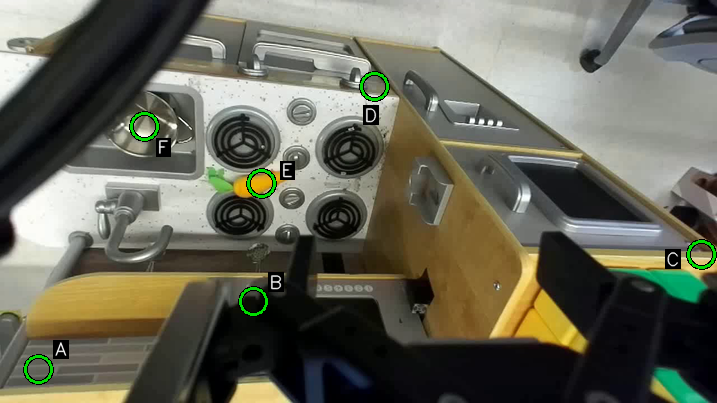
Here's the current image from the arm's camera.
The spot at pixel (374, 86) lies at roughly 78.5 cm from the camera.
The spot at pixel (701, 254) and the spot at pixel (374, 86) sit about 55.6 cm from each other.
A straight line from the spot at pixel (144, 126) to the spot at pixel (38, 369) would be 40.8 cm long.
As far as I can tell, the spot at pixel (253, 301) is 11.7 cm from the camera.
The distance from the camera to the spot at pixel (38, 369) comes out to 56.1 cm.
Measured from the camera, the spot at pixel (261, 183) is 79.7 cm away.
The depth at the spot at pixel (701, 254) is 44.6 cm.
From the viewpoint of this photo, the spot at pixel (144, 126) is 73.6 cm away.
